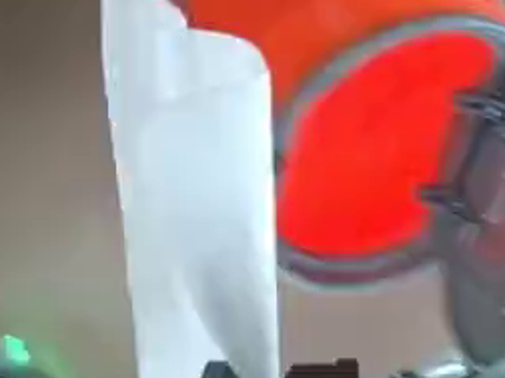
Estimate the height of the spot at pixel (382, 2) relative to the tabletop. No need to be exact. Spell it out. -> one hundred eighty-three millimetres
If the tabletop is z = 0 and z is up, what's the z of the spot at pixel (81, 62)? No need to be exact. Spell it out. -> zero millimetres
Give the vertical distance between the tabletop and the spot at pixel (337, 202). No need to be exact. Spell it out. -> one hundred eighty-seven millimetres
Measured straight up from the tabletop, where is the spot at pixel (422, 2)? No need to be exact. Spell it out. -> one hundred eighty-nine millimetres
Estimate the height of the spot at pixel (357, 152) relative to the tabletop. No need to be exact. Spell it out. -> one hundred eighty-four millimetres
